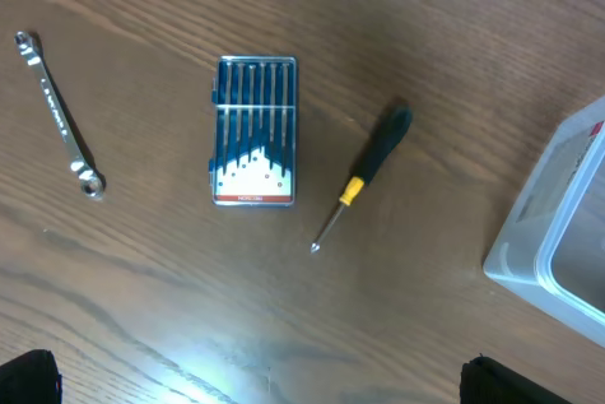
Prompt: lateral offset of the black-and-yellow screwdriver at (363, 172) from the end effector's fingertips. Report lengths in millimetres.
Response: Right 89 millimetres.

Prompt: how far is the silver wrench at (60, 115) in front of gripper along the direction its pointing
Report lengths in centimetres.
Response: 30.5 centimetres.

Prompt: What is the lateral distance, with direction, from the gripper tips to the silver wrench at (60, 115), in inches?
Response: Left 7.1 inches.

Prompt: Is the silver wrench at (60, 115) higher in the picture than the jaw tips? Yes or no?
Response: Yes.

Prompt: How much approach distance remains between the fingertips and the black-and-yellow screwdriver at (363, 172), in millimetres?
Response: 275 millimetres.

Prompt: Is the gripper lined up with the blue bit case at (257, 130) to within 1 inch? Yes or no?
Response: Yes.

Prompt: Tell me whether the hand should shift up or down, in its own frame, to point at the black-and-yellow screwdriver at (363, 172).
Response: Down.

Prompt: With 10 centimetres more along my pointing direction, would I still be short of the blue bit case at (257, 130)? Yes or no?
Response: Yes.

